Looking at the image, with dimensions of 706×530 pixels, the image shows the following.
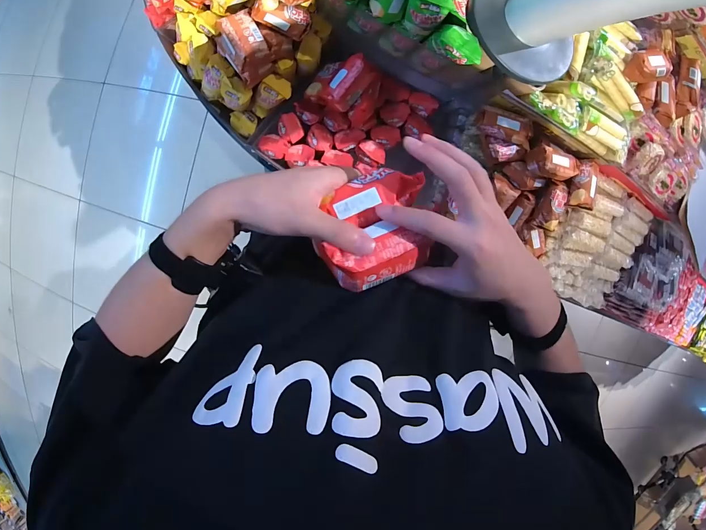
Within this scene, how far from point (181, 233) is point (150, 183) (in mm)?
4392

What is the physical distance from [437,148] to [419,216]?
0.186 ft

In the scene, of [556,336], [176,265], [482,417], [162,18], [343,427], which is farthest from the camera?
[162,18]

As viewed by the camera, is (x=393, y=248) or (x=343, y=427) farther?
(x=393, y=248)

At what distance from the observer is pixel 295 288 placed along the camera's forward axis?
31.0cm

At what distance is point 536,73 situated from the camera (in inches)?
15.00

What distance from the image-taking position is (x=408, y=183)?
0.981ft

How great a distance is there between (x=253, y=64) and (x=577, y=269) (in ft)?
2.718

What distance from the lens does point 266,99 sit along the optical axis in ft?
1.759

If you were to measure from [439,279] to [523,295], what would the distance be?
8.2 cm

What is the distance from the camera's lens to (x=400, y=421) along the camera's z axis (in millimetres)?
195

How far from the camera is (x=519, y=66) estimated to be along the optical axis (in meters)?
0.376

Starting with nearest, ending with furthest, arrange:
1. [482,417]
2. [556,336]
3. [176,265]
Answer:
[482,417] < [176,265] < [556,336]

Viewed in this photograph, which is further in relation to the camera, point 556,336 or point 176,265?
point 556,336

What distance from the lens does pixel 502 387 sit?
231 mm

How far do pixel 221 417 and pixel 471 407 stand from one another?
0.158 meters

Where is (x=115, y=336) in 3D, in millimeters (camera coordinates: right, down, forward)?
(-217, 71, 262)

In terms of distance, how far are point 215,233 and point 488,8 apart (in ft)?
1.420

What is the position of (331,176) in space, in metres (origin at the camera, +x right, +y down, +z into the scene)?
(-0.018, -0.077, 0.297)

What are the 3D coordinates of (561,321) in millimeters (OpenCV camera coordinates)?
(229, 62, 325)

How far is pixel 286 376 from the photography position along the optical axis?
0.209 meters

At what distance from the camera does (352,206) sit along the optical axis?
29.5cm
